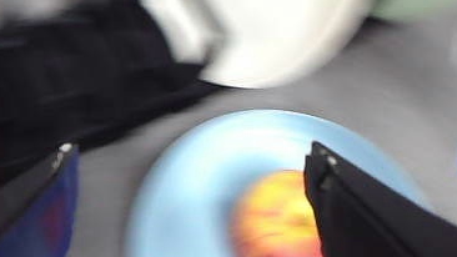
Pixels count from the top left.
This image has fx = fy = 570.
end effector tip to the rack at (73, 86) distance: 29.0 cm
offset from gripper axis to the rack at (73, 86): Left by 8.7 cm and down by 9.8 cm
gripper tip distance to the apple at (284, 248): 4.9 cm
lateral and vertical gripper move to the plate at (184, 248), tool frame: Left by 0.6 cm and down by 17.9 cm
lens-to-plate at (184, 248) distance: 36.7 cm
